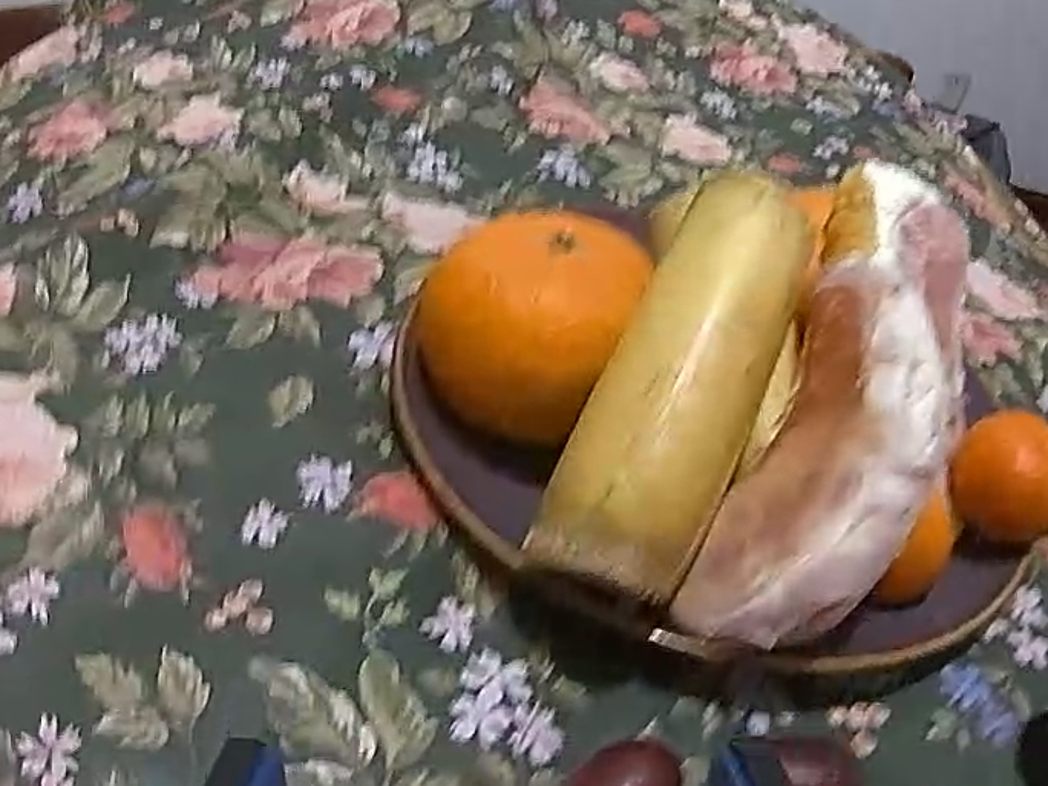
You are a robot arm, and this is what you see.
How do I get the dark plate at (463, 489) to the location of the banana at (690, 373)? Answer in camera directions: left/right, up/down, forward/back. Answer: Right 4.9 cm, then up 2.4 cm, then back 3.4 cm
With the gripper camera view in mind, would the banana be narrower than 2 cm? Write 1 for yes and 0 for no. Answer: 0
